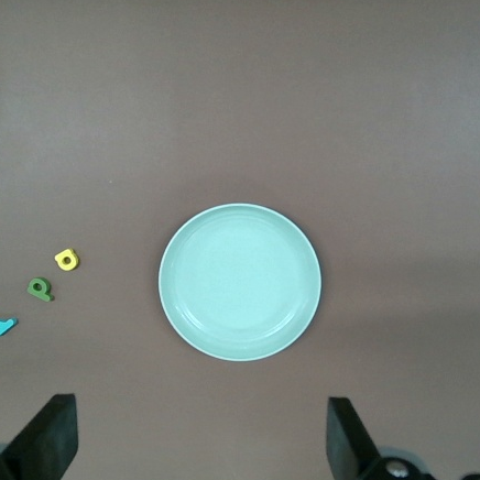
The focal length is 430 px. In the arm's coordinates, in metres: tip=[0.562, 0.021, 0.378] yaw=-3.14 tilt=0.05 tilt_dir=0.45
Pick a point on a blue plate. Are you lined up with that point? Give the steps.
Blue plate: pixel (239, 280)
Where the gripper would land: (236, 257)
Error right in the image: about 0.003 m
Error up in the image: about -0.029 m
Image right, in the arm's axes = (cos(yaw), sin(yaw)) = (cos(-3.14), sin(-3.14)) = (-1.000, -0.002)
Image up, in the arm's axes = (-sin(yaw), cos(yaw)) = (0.002, -1.000)
Move = error right * image right + error up * image up = 0.003 * (-1.000, -0.002) + (-0.029) * (0.002, -1.000) = (-0.003, 0.029) m
Target = tip + move = (0.562, 0.021) + (-0.003, 0.029) = (0.559, 0.050) m
Length of the move = sqrt((-0.003)^2 + 0.029^2) = 0.029 m
Lined up (within 0.02 m)? 0.029 >= 0.02, so no
